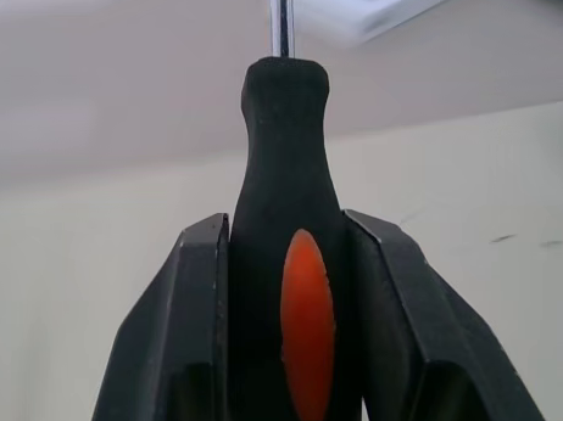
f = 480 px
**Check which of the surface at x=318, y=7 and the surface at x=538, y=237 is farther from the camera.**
The surface at x=318, y=7

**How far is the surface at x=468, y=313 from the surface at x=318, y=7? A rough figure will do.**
Roughly 36 cm

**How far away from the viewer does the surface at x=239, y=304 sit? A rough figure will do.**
Roughly 8 cm

